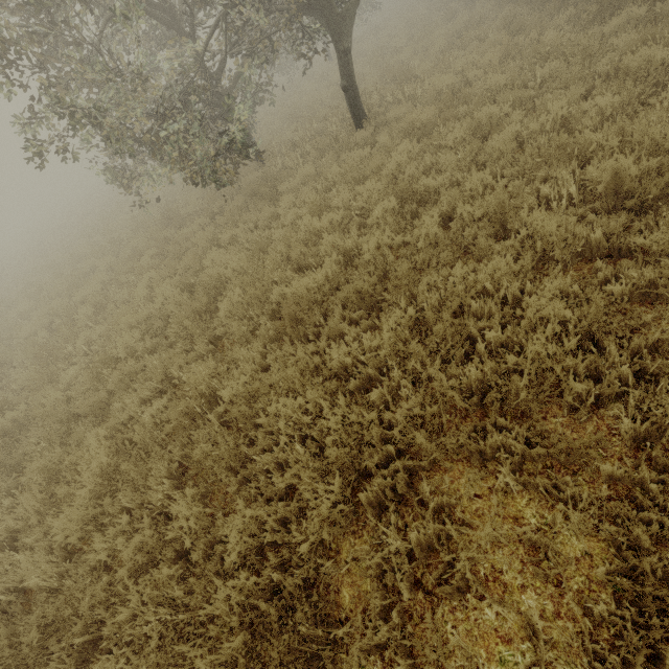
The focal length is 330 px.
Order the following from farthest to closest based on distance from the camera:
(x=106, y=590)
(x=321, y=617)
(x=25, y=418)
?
(x=25, y=418)
(x=106, y=590)
(x=321, y=617)

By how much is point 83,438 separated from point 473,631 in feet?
19.6

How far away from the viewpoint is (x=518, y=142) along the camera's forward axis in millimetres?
5996

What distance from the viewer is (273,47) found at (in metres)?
9.64

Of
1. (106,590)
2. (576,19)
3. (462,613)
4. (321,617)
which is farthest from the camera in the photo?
(576,19)

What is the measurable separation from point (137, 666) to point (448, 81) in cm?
1195

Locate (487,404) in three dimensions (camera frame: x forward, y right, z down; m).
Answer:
(3.04, 1.39, 0.63)

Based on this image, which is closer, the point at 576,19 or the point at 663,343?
the point at 663,343

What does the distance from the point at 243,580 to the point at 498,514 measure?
6.70 ft

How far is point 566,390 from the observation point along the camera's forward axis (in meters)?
2.77

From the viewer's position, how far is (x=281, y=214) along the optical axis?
793 centimetres

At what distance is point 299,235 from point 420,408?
4.53 meters

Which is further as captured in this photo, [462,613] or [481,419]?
[481,419]

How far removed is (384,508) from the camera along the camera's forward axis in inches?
120

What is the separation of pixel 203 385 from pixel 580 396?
13.8 ft

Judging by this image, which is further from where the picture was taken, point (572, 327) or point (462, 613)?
point (572, 327)

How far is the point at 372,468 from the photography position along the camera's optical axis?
9.54 ft

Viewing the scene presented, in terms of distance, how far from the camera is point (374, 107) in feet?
32.5

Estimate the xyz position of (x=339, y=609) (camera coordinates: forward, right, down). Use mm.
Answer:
(2686, 38, 2211)

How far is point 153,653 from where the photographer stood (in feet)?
8.87

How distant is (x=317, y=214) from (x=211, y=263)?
8.82 feet

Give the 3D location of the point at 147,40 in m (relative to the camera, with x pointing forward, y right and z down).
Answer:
(10.70, -5.97, -9.41)

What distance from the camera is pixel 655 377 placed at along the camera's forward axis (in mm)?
2688
